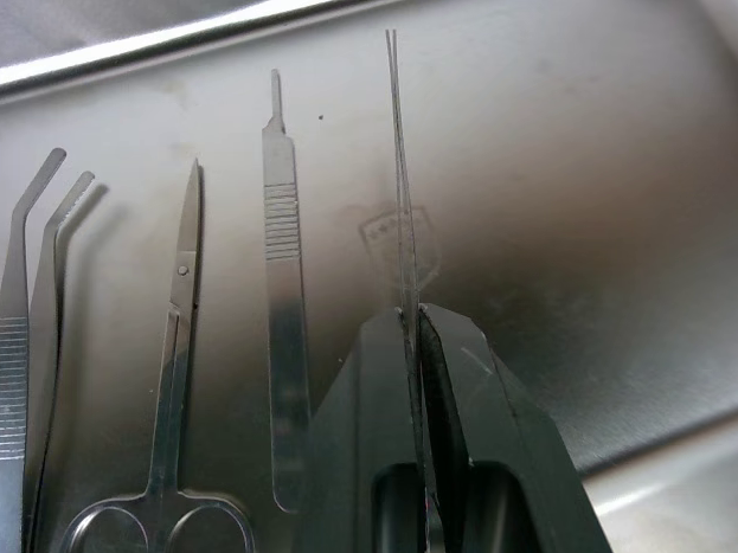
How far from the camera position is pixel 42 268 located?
12.9cm

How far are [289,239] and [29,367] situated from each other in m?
0.07

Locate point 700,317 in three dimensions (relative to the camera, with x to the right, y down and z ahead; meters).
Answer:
(0.084, 0.011, 0.118)

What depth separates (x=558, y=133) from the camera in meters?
0.14

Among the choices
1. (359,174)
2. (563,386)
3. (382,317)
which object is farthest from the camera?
(359,174)

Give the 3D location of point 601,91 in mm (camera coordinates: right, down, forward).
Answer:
(75, -60, 150)

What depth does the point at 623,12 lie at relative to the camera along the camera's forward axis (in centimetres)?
16.4

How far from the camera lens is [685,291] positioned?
0.12 meters

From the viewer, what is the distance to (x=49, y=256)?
131mm

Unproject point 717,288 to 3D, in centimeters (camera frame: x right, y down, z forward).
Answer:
(9.0, 0.3, 12.0)

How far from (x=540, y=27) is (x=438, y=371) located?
141 millimetres

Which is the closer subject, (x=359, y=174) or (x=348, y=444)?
(x=348, y=444)

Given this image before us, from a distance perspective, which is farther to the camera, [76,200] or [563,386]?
[76,200]

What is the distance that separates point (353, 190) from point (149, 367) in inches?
2.82

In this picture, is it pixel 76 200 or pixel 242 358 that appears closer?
pixel 242 358

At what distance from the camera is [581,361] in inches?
4.55

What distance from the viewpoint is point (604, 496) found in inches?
4.19

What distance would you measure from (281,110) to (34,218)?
0.08m

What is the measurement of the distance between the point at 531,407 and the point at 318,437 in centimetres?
3.1

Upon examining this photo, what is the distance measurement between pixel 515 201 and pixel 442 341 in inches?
2.83

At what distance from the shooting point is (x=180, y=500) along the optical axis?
3.98 inches

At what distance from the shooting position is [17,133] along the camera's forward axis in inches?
5.85

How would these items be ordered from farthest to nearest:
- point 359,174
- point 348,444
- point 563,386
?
point 359,174, point 563,386, point 348,444
